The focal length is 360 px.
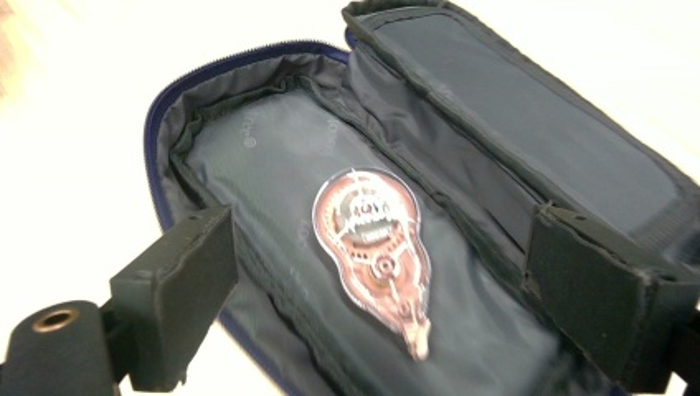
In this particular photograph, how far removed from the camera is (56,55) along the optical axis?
254 mm

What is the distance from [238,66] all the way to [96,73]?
0.412ft

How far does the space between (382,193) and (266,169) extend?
64 mm

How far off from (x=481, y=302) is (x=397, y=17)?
0.578 feet

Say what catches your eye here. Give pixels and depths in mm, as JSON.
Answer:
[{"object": "open pencil case", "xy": [248, 155], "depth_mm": 200}]

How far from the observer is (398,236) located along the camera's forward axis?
0.596 feet

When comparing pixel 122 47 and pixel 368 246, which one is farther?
pixel 122 47

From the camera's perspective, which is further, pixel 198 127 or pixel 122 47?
pixel 122 47

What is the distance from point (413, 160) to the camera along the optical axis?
0.200 m

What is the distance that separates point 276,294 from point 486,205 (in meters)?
0.108

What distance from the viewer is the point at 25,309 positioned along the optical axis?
0.575ft

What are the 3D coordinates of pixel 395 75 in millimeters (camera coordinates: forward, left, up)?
(194, -25, 66)

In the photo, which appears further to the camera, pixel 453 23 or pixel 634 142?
pixel 453 23

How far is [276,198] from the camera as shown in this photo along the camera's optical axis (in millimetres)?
189

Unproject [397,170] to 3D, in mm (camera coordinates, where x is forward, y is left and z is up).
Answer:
(200, -26, 15)

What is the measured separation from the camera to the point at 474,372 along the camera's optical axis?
15.9cm

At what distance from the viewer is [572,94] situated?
0.205 metres

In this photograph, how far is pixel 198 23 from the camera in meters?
0.268
